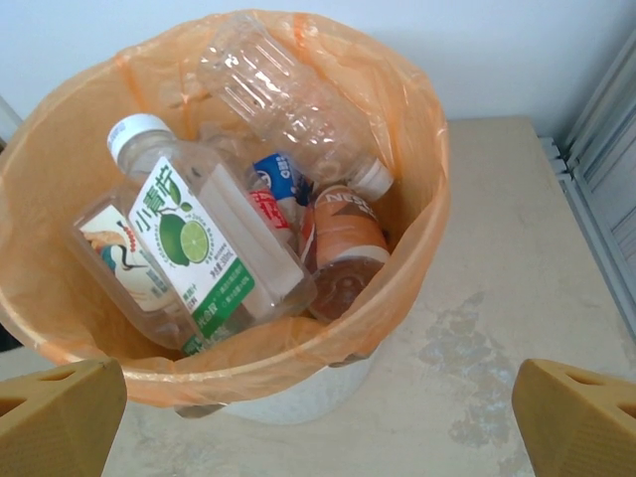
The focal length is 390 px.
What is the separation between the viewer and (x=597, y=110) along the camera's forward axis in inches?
21.76

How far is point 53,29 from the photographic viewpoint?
20.99 inches

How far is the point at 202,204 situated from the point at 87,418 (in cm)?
13.7

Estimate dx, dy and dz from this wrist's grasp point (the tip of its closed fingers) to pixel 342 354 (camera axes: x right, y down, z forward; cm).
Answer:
(1.1, 1.8, 7.7)

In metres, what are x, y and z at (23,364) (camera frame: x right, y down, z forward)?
(-0.359, 0.157, 0.476)

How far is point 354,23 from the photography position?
526 millimetres

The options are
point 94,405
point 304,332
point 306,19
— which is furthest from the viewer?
point 306,19

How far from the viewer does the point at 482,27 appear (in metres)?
0.530

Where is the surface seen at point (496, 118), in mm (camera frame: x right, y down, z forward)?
(299, -194, 644)

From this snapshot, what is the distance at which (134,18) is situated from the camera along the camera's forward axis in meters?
0.520

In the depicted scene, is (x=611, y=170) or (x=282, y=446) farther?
(x=611, y=170)

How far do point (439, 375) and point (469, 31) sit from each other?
0.453m

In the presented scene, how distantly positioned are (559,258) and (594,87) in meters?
0.308

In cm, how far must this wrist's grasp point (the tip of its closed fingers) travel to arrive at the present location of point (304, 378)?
8.6

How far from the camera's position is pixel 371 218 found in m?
0.260

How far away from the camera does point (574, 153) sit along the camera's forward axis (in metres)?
0.606

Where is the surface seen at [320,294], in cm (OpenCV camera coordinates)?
(0.3, 3.4, 22.7)

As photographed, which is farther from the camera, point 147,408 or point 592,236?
point 592,236

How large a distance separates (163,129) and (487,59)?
51.3cm

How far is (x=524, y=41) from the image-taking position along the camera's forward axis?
0.545 metres

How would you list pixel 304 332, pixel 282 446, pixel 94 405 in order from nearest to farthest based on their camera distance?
pixel 94 405
pixel 304 332
pixel 282 446

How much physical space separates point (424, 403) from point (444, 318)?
10.3 centimetres

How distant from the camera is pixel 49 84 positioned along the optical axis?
0.605 m

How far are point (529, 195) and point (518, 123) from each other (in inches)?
5.91

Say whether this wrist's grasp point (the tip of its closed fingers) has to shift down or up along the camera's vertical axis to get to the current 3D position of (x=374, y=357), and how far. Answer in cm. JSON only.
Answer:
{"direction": "down", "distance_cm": 10.5}

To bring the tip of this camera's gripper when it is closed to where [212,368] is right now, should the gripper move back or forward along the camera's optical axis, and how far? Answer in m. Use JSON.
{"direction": "forward", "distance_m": 0.067}

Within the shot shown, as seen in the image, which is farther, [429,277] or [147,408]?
[429,277]
